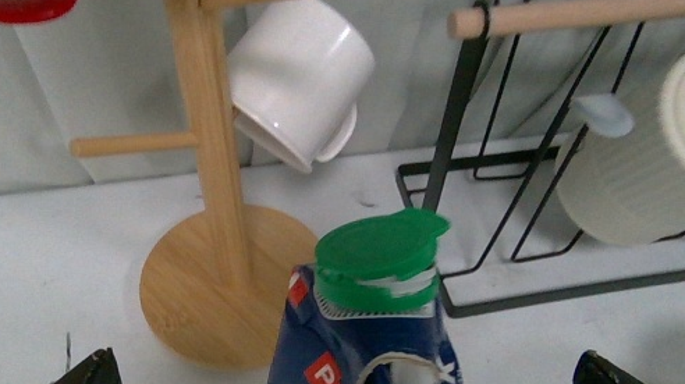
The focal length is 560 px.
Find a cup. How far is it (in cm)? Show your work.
Pixel: (302, 63)
Opposite edges: (255, 140), (347, 21)
Apparent size = sqrt((347 - 255)^2 + (140 - 21)^2) = 150 px
Real size ≈ 7.4 cm
Depth = focal length * real size / apparent size = 560 * 7.4 / 150 = 27.6 cm
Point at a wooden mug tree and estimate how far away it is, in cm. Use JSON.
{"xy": [216, 274], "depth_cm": 36.7}
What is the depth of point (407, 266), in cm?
12.7
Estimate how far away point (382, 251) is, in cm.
13.2
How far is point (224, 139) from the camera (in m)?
0.260
